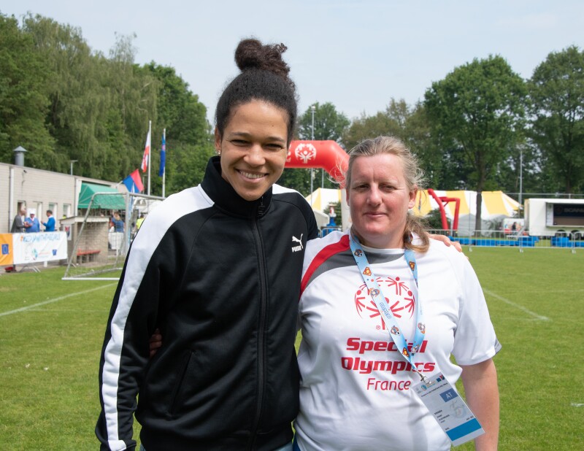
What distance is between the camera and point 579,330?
30.5 ft

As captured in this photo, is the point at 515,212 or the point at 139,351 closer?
the point at 139,351

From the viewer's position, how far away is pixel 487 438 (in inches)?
90.4

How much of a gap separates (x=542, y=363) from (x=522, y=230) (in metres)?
33.2

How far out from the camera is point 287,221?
7.90 ft

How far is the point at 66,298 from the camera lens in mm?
12172

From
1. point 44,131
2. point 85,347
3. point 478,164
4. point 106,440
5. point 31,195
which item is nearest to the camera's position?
point 106,440

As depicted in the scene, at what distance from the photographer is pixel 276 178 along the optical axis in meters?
2.21

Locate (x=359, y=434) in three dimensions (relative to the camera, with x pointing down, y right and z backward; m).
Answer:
(0.76, 0.24, -2.12)

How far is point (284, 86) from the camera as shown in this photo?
7.43 feet

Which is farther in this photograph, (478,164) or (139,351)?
(478,164)

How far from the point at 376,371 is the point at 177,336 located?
0.73 m

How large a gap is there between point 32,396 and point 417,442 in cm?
485

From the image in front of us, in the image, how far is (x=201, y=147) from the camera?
5688 centimetres

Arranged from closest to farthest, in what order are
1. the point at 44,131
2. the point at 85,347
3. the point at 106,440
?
the point at 106,440 < the point at 85,347 < the point at 44,131

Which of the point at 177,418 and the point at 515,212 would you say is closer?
the point at 177,418

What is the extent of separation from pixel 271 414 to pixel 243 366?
217 mm

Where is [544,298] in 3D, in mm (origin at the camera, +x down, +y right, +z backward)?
(1582, 5453, -12656)

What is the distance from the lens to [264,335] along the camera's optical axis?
2.14m

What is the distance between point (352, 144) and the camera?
209 feet

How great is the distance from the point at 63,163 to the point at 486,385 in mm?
45092

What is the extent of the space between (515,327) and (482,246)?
27.9 m

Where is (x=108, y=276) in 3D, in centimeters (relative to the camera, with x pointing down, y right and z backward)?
(148, -529, -1692)
